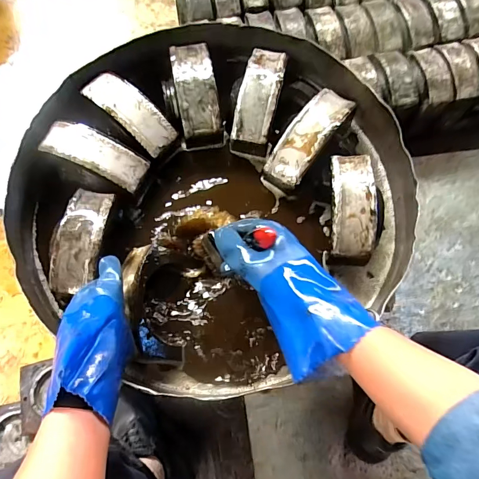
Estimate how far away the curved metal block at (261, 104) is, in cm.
58.7
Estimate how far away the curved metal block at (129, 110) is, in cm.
57.9
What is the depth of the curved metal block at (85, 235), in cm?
51.4
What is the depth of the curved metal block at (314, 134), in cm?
57.0
